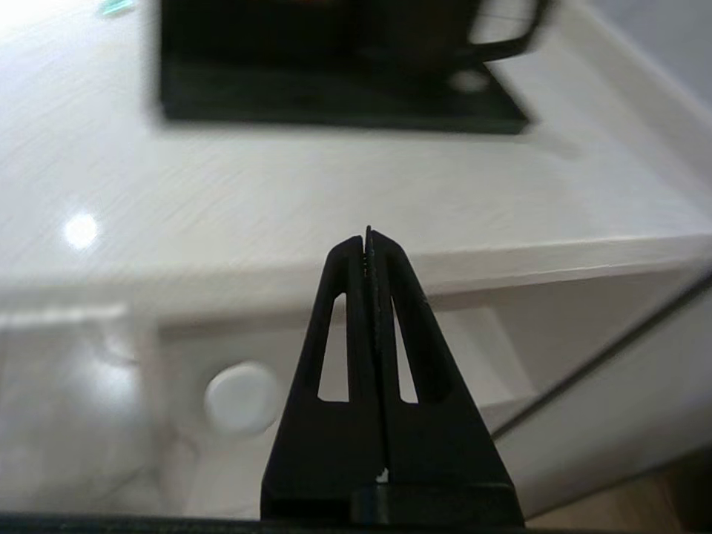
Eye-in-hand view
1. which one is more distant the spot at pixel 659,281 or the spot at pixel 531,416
The spot at pixel 531,416, I'd say.
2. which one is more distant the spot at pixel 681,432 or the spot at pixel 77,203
The spot at pixel 681,432, I'd say.
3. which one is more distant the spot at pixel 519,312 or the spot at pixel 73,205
The spot at pixel 519,312, I'd say.
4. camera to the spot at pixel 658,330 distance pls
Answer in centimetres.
The camera is 56.8 centimeters from the spot at pixel 658,330.
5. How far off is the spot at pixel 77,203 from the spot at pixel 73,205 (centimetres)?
Somewhere around 0.3 centimeters.
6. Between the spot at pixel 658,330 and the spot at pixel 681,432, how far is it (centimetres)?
~12.9 centimeters
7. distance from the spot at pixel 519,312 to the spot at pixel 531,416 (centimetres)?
approx 19.9 centimeters
